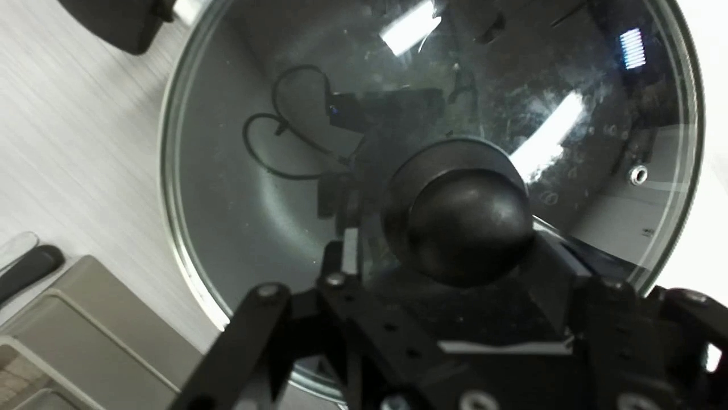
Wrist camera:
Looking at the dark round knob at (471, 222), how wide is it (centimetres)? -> approximately 4.6 cm
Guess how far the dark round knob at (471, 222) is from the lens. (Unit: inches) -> approximately 5.8 in
